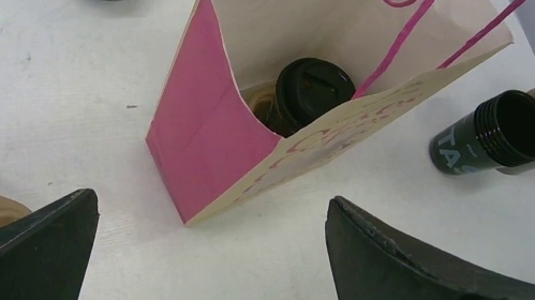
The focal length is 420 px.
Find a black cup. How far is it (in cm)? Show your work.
Position in the image: (508, 132)
Edges: (480, 105), (500, 166)
Span in the image = sqrt((500 - 480)^2 + (166 - 105)^2) = 64 px
Actual span: about 7.7 cm
Distance from the camera = focal length * actual span / span in the image = 420 * 7.7 / 64 = 50.5 cm
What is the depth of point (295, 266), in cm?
48.5
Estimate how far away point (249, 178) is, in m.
0.307
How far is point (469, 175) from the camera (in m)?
0.604
